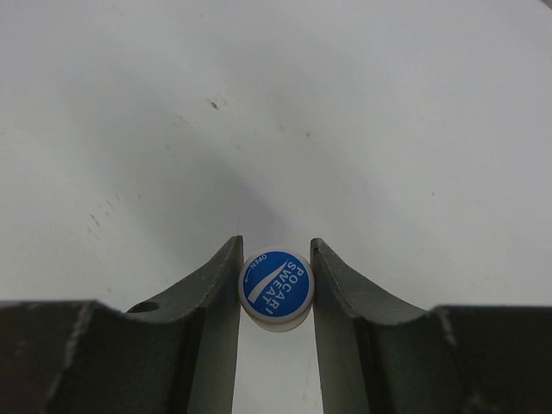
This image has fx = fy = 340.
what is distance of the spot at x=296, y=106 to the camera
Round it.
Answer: around 8 inches
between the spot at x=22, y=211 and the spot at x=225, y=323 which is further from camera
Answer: the spot at x=22, y=211
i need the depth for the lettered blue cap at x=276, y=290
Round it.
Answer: around 5 inches
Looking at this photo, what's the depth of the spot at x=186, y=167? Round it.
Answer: around 8 inches
